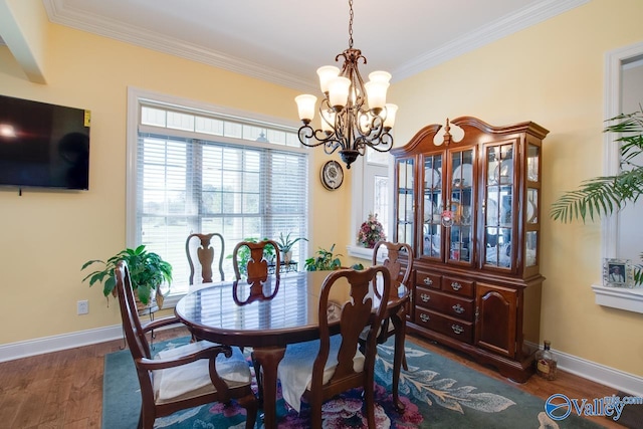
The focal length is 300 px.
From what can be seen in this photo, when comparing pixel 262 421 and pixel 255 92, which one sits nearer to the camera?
pixel 262 421

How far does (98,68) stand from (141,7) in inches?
28.9

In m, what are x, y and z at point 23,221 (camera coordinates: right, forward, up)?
(-2.62, 2.60, -0.06)

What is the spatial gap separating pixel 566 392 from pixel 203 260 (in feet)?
10.2

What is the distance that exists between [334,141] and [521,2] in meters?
2.11

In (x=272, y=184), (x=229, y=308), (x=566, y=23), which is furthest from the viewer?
(x=272, y=184)

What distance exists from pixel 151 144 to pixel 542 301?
415 cm

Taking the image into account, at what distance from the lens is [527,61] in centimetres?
275

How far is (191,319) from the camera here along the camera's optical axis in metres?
1.58

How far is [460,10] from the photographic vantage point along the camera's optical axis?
264 centimetres

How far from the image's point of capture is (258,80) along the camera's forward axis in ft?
12.5

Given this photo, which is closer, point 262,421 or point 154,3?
point 262,421

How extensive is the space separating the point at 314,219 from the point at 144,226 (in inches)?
84.8

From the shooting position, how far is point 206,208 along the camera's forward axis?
11.6ft

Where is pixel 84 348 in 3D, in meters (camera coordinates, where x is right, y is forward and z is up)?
(-2.25, 2.81, -1.27)

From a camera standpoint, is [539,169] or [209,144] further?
[209,144]

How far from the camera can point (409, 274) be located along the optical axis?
91.8 inches

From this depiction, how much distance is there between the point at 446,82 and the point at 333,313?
120 inches

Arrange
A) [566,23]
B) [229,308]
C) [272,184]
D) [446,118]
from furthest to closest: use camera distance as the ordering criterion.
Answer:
1. [272,184]
2. [446,118]
3. [566,23]
4. [229,308]

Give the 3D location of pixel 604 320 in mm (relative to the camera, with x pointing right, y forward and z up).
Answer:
(2209, 2311, -832)

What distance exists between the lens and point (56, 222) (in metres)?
2.72

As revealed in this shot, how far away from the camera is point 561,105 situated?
8.35 ft

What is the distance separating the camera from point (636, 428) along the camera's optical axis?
1822 millimetres
